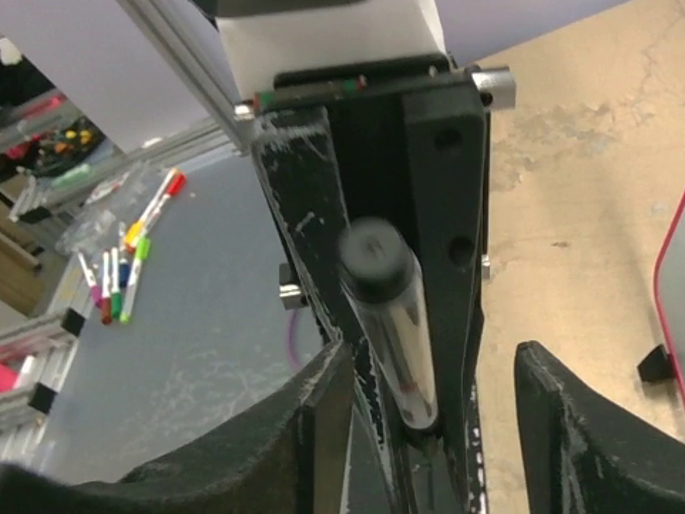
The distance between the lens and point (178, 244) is 84 centimetres.
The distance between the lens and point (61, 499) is 4 centimetres.
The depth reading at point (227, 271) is 75 centimetres.
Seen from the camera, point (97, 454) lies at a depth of 66 centimetres.
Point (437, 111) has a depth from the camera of 16 centimetres.
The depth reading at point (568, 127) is 62 centimetres.
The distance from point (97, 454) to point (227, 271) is 23 centimetres.
